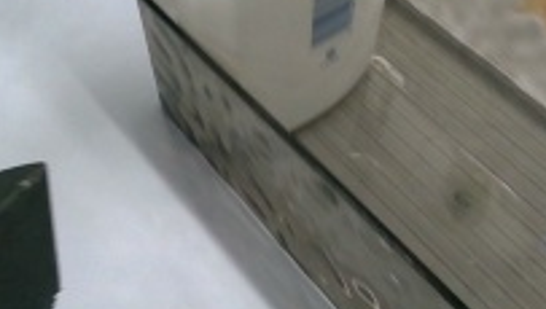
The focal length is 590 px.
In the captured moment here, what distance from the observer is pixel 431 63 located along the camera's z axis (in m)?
0.300

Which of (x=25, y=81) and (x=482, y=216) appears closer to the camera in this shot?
(x=482, y=216)

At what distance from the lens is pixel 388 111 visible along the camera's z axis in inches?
11.10

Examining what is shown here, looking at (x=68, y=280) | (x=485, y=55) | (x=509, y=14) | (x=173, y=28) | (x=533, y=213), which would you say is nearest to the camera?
(x=173, y=28)

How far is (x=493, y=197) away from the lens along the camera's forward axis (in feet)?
0.842

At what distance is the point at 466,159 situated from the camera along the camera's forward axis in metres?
0.268

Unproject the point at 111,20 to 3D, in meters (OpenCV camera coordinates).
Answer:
(-0.087, -0.073, 0.313)

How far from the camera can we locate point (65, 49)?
0.301 metres

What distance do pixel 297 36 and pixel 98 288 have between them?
0.125m

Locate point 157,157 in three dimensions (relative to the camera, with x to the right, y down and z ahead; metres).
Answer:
(-0.053, 0.001, 0.265)

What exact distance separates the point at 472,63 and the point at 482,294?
0.125 meters

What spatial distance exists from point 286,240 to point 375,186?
0.172 ft

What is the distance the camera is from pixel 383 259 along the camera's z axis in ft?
0.549

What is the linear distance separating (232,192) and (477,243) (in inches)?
4.15

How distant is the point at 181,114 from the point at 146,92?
0.127 ft

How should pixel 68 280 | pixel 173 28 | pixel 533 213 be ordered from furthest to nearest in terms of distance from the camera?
pixel 533 213 → pixel 68 280 → pixel 173 28

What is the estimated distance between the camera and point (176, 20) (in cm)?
21.9

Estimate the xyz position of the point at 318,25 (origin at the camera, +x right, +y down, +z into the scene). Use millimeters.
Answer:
(17, -49, 223)

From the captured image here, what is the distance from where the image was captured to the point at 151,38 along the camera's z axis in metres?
0.233

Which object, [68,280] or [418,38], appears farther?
[418,38]

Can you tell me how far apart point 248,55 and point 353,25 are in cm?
5.0

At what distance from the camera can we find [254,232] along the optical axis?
245mm

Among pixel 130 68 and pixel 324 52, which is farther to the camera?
pixel 130 68
